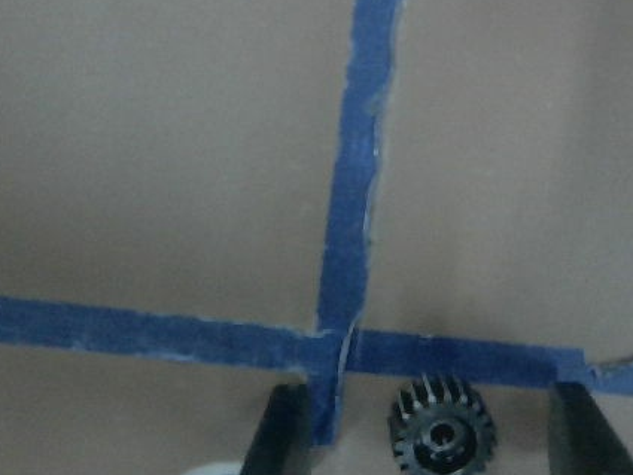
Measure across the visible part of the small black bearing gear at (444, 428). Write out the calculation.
Physical span: about 2.1 cm
Edges: (393, 454), (484, 409)
Apparent span = sqrt((484 - 393)^2 + (454 - 409)^2) = 102 px
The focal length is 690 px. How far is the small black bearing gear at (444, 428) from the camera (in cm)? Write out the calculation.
Distance = focal length * physical span / apparent span = 690 * 2.1 / 102 = 14.2 cm
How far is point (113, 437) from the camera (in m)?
0.149
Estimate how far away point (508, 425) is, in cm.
15.4
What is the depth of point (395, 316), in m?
0.149
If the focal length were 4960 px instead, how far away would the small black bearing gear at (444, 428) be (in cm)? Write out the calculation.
Distance = focal length * physical span / apparent span = 4960 * 2.1 / 102 = 102.1 cm
